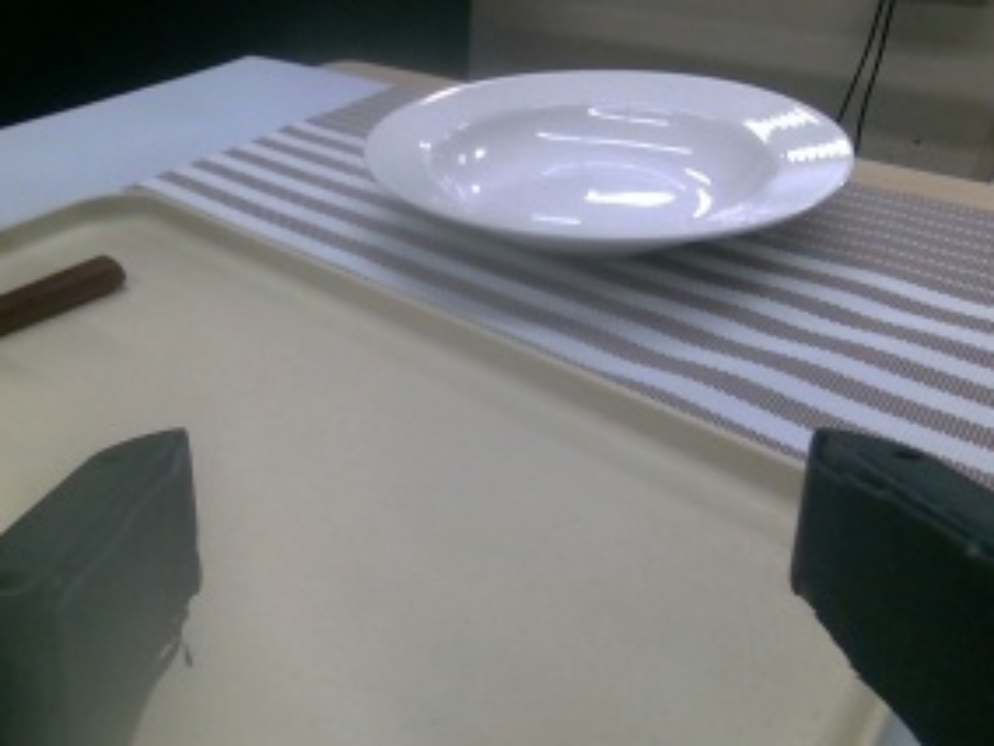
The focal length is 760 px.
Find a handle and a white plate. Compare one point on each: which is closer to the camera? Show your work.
Handle: pixel (78, 285), depth ≈ 30.4 cm
White plate: pixel (600, 159), depth ≈ 38.8 cm
Compare the depths: 30.4 < 38.8
Closer to the camera: handle
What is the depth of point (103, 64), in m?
0.832
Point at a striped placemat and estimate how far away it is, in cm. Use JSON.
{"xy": [939, 323], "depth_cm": 27.0}
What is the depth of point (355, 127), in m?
0.475
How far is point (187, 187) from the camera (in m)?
0.409
